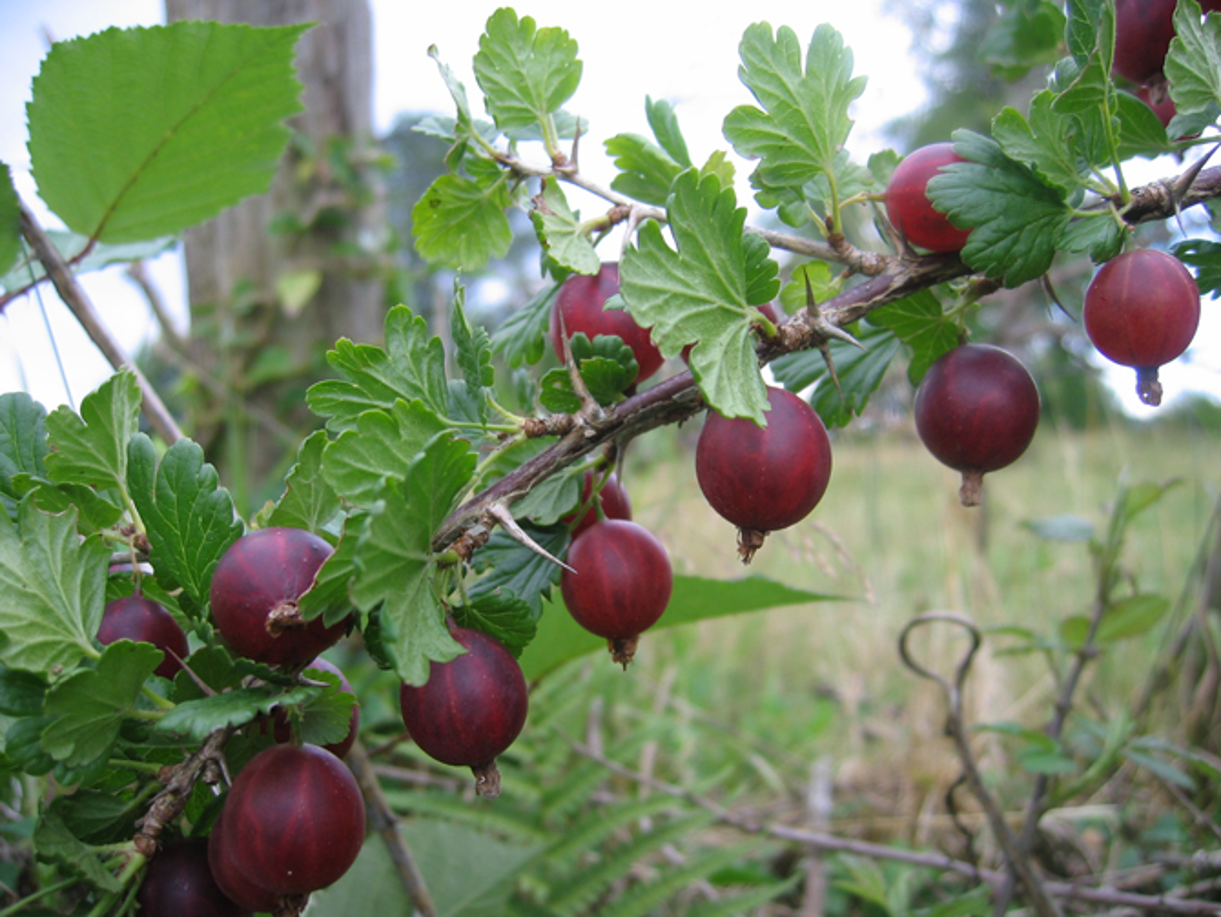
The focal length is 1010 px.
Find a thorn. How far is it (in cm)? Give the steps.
Pixel: (520, 533)
Edge pixels: (489, 507), (574, 571)
Size in the image = √((574 − 489)² + (571 − 507)²) = 106 px
Actual size ≈ 1.1 cm
Distance = focal length × actual size / size in the image = 1010 × 1.1 / 106 = 10.5 cm
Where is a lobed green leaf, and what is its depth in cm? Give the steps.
Pixel: (702, 292)
Edge pixels: (675, 179), (733, 416)
Size in the image = √((733 − 675)² + (416 − 179)²) = 244 px
Actual size ≈ 2.6 cm
Distance = focal length × actual size / size in the image = 1010 × 2.6 / 244 = 10.8 cm
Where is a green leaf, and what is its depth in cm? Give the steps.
Pixel: (677, 611)
Edge pixels: (527, 648), (837, 597)
Size in the image = √((837 − 527)² + (648 − 597)²) = 314 px
Actual size ≈ 5.7 cm
Distance = focal length × actual size / size in the image = 1010 × 5.7 / 314 = 18.3 cm
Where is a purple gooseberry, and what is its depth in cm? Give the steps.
Pixel: (764, 467)
Edge pixels: (731, 522), (804, 401)
Size in the image = √((804 − 731)² + (522 − 401)²) = 141 px
Actual size ≈ 1.5 cm
Distance = focal length × actual size / size in the image = 1010 × 1.5 / 141 = 10.7 cm
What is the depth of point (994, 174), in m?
0.121
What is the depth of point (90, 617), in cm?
10.9
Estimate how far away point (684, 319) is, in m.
0.106
